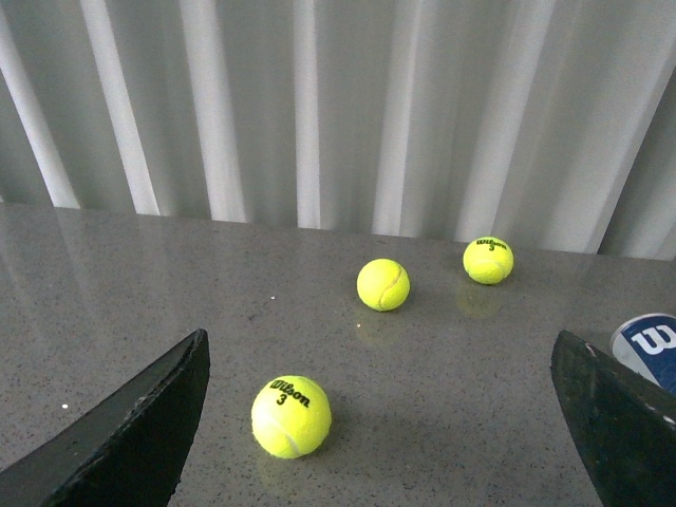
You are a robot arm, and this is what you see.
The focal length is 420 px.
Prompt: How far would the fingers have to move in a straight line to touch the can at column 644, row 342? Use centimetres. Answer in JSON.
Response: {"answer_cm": 38.2}

